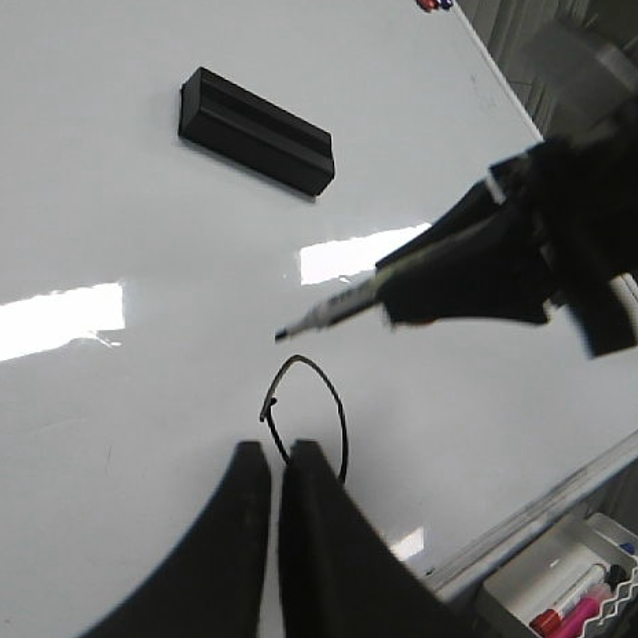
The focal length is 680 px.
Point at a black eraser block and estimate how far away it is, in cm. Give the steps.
Pixel: (256, 128)
Edge pixels: (180, 96), (335, 174)
Size in pixels = √((335 - 180)² + (174 - 96)²) = 174 px
True size ≈ 12.6 cm
Depth = focal length × true size / size in pixels = 680 × 12.6 / 174 = 49.2 cm
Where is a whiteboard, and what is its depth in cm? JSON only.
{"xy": [4, 201], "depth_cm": 36.1}
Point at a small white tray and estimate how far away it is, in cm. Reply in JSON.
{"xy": [567, 591], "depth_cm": 65.8}
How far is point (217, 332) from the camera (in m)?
0.405
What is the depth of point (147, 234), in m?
0.410
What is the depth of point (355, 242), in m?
0.530
